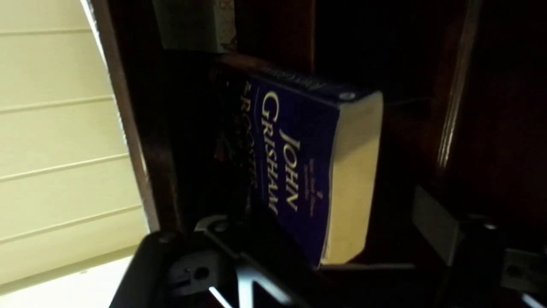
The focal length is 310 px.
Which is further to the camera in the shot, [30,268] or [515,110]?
[30,268]

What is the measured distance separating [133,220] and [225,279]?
419mm

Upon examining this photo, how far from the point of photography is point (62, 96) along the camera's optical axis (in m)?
0.389

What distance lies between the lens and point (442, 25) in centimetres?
25.2

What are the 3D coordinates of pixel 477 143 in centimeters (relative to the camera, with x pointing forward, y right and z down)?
(25.4, 16.4, -1.0)

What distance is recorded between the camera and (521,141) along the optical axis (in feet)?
0.743

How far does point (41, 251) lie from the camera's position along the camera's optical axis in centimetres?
43.3

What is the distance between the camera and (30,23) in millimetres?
354

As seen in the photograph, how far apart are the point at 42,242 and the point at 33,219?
0.120 feet

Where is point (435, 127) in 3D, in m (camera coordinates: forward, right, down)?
(0.280, 0.143, -0.025)

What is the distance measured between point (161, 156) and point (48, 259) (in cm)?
39.8

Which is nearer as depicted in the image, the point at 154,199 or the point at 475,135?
the point at 154,199

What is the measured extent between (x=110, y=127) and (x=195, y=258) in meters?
0.379

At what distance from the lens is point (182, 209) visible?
0.194m

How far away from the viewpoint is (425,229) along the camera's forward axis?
0.150 m

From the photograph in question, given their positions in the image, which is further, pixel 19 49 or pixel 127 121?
pixel 19 49

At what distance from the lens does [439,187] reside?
0.292 meters
